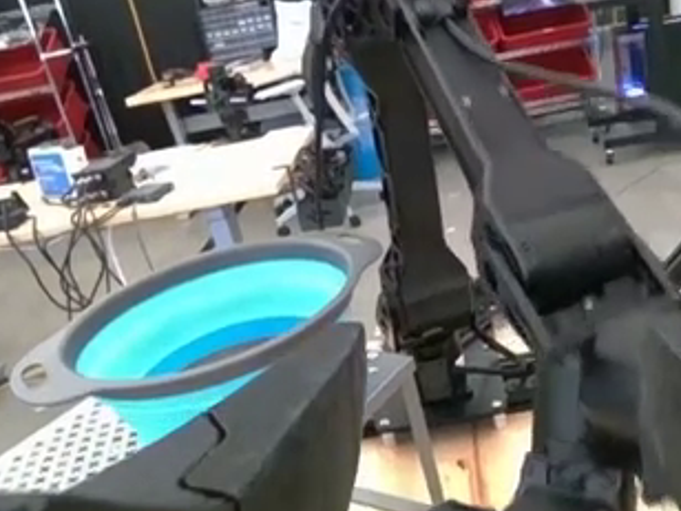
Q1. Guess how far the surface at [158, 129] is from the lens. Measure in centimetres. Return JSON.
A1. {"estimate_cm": 482.6}

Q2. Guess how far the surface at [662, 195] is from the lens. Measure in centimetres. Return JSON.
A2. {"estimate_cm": 316.4}

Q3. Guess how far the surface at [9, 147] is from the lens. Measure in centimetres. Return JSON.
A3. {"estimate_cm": 254.7}

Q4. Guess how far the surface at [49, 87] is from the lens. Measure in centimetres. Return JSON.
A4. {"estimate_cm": 454.9}

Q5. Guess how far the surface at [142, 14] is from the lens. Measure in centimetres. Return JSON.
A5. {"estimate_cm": 468.0}

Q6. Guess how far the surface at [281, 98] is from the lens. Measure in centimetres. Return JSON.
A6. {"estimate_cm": 358.9}

